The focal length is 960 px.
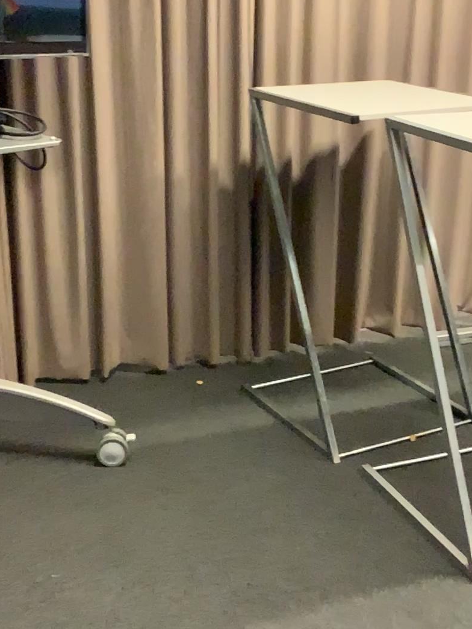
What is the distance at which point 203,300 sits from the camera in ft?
11.9

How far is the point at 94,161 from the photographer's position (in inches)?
129

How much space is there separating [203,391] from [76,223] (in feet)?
2.46

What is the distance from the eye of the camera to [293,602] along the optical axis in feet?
7.82

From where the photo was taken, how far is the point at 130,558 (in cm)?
255

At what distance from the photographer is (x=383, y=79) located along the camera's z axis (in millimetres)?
3484

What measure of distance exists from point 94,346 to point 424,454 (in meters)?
1.25

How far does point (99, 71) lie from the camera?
10.4 feet

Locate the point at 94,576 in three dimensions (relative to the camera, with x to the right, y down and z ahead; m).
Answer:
(-0.36, 0.66, 2.48)

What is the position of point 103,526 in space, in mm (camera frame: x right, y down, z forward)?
(-362, 580, 2688)

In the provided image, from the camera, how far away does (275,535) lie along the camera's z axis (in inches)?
104

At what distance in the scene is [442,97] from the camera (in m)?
2.63

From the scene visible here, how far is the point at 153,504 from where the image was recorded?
280 cm

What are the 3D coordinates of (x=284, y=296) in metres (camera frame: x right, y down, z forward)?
(0.19, -0.07, 3.75)
